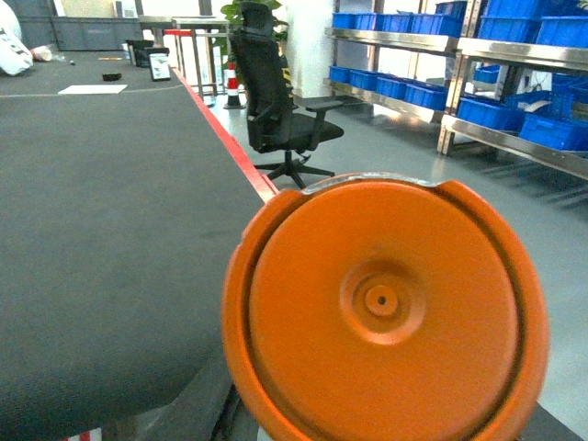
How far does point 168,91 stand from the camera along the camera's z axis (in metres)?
1.430

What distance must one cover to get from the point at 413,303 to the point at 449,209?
19 mm

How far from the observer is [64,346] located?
366 millimetres

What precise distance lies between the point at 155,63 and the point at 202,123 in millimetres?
736

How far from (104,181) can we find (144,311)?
15.98 inches

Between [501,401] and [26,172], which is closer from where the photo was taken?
[501,401]

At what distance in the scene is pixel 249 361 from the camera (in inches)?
2.65

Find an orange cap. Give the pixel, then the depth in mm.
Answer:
(387, 308), 70 mm

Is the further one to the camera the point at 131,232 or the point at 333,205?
the point at 131,232

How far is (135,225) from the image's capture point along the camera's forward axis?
56.5cm

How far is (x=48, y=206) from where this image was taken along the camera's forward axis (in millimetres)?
612

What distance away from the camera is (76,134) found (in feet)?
3.137

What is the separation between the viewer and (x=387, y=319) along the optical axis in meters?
0.070

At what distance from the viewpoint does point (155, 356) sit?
374mm

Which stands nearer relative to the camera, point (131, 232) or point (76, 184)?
point (131, 232)

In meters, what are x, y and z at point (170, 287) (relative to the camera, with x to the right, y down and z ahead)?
(-0.157, 0.070, 0.445)

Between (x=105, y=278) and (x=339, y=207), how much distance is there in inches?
18.14

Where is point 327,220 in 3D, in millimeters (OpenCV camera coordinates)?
(5, -2, 70)
